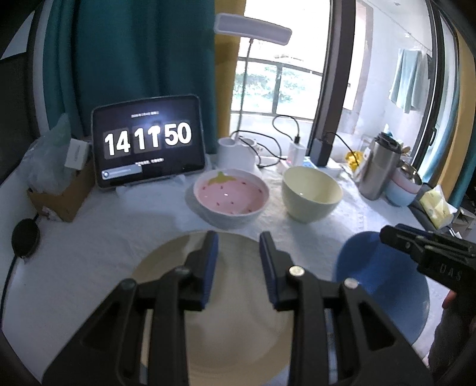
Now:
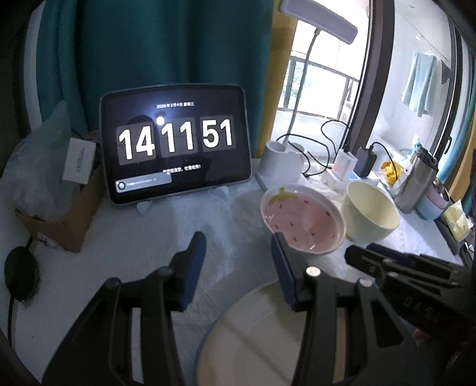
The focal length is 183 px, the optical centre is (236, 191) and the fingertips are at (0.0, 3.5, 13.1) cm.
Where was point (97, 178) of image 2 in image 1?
[89, 169]
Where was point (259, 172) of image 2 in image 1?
[215, 164]
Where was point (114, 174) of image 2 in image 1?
[100, 165]
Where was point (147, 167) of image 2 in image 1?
[124, 160]
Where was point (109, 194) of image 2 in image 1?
[96, 181]
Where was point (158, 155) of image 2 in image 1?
[132, 151]
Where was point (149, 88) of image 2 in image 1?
[126, 103]
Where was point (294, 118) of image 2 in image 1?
[241, 116]
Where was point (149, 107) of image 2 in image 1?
[126, 116]
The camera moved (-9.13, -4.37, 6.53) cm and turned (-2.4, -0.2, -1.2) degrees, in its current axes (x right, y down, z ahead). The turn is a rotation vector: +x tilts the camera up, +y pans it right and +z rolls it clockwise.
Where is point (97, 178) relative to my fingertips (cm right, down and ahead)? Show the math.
In image 1: (89, 169)
Lens distortion: too large to triangulate
Depth by eye ≈ 21.8 cm
Right of the camera ≈ -21.2 cm
Down from the camera ≈ -2.0 cm
From the fingertips = (right, down, depth) - fingertips = (-21.2, -2.0, 21.8) - (0.0, 3.5, 13.1) = (-21.2, -5.5, 8.7) cm
Between the fingers? no
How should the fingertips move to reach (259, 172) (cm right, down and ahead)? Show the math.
In image 1: (215, 164)
Lens distortion: small
Without the rotation = (215, 164) rotated by (2.4, 0.2, 1.2) degrees = (216, 156)
Parallax in x = 216 - 259 = -43 px
Pixels from centre = 216 - 236 = -20 px
Depth = (focal length · move right - pixels from centre · move ahead) / parallax = (183 · (-9.13) - (-20) · 6.53) / (-43) = (-1670.79 - (-130.6)) / (-43) = -1540.19 / (-43) = 35.8 cm
Right of the camera = (x - centre x) · depth / focal length = (259 - 236) · 35.8 / 183 = 4.5 cm
Down from the camera = (y - centre y) · depth / focal length = (172 - 191) · 35.8 / 183 = -3.7 cm
From the fingertips = (right, down, depth) - fingertips = (4.5, -3.7, 35.8) - (0.0, 3.5, 13.1) = (4.5, -7.2, 22.7) cm
Between the fingers? no
